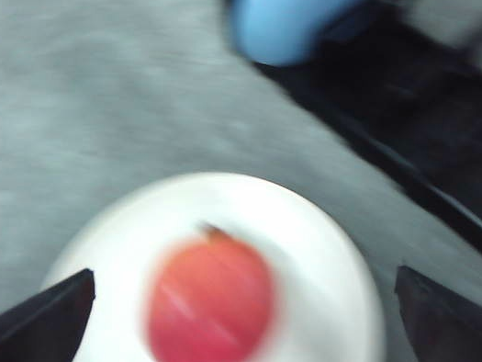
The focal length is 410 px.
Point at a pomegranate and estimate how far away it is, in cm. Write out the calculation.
Pixel: (209, 304)
Endpoints: (149, 302), (274, 302)
Size in the image = 274 - 149 = 125 px
True size ≈ 6.8 cm
Distance from the camera = focal length * true size / size in the image = 410 * 6.8 / 125 = 22.3 cm
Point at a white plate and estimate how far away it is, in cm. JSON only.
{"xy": [324, 265], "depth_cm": 26.8}
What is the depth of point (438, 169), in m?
0.28
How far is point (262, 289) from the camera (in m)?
0.23
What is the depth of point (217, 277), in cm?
22.2
